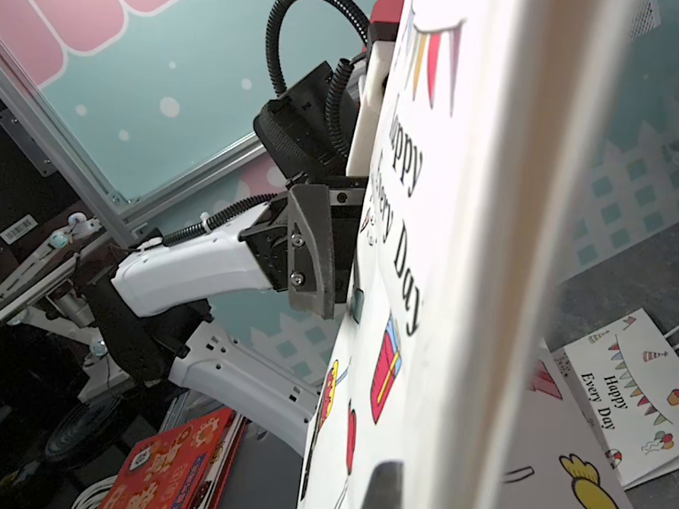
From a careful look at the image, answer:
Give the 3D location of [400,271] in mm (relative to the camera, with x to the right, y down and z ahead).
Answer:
(15, 3, 118)

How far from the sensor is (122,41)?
0.732 m

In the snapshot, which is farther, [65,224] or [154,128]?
[65,224]

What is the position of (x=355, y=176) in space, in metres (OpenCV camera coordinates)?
(0.011, -0.046, 0.318)

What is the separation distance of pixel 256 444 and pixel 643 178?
0.769m

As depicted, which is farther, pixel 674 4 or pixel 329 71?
pixel 674 4

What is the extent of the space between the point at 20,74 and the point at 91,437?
1.238 m

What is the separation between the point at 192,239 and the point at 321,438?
331 mm

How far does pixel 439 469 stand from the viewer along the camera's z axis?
0.248ft

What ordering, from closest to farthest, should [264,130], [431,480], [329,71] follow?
[431,480]
[329,71]
[264,130]

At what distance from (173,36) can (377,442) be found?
729 millimetres

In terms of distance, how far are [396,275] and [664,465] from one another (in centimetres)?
52.0

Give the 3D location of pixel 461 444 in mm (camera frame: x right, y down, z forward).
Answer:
(18, 25, 73)

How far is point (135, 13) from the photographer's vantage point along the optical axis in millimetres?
715

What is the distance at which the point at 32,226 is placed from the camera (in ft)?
3.002

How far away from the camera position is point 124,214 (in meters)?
0.825

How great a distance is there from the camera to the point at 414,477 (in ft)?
0.269

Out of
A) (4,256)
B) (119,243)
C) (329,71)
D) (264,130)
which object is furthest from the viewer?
(4,256)

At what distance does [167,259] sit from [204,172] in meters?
0.326

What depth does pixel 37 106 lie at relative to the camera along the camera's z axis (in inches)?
30.43

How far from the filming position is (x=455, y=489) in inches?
2.89

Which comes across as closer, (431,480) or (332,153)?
(431,480)

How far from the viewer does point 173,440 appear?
1033 millimetres
